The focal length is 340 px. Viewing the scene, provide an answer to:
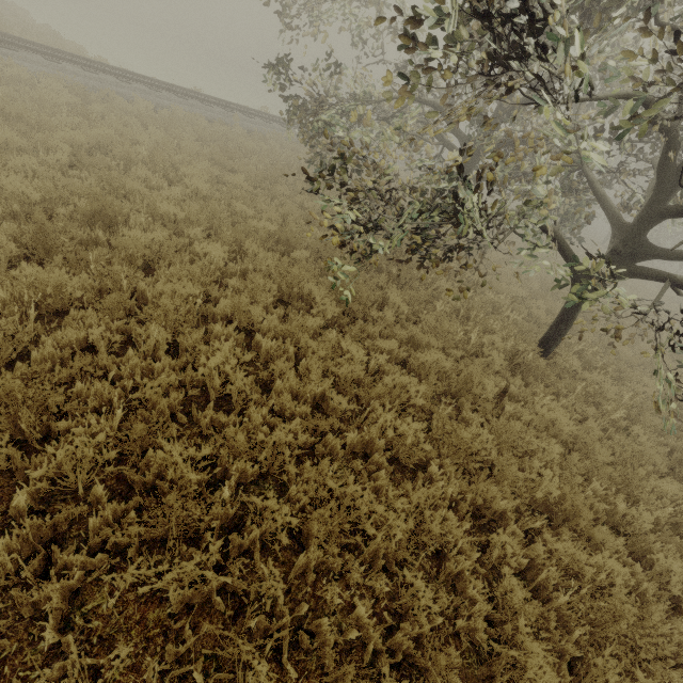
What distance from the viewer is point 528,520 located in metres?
4.66

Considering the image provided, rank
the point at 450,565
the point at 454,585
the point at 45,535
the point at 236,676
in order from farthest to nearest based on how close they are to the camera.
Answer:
the point at 454,585
the point at 450,565
the point at 45,535
the point at 236,676

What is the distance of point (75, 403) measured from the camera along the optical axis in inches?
134

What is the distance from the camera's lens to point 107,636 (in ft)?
8.19

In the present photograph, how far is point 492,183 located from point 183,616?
513 centimetres

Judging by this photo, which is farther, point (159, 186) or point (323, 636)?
point (159, 186)

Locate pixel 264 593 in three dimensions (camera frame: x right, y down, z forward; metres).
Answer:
(-0.68, 2.23, 3.02)

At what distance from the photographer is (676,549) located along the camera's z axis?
4684 millimetres

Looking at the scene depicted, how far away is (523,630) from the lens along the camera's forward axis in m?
3.04

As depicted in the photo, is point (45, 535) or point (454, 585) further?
point (454, 585)

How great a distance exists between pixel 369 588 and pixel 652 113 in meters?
5.44

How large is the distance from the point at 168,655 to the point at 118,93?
18.3 metres

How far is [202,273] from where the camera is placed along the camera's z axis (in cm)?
568

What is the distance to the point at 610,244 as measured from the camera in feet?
21.5

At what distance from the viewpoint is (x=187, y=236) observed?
7117 millimetres

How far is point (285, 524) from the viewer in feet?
10.4

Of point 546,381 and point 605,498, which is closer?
point 605,498

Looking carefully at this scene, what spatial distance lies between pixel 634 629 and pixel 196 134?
16626 mm

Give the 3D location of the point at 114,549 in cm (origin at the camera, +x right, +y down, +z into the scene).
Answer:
(-193, 176, 290)

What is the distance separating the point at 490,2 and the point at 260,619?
5456 millimetres

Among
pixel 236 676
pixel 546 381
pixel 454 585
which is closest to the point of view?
pixel 236 676
